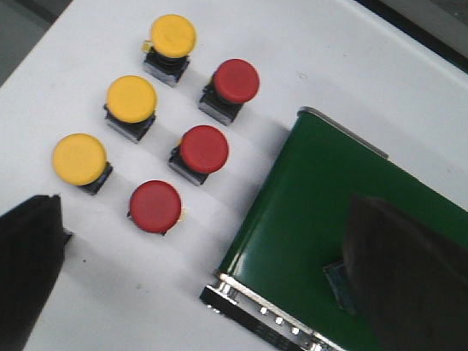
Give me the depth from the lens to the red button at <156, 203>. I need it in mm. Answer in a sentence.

In camera coordinates, the red button at <156, 203> has a depth of 302 millimetres.

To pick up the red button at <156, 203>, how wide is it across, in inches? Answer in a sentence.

The span of the red button at <156, 203> from edge to edge is 1.4 inches.

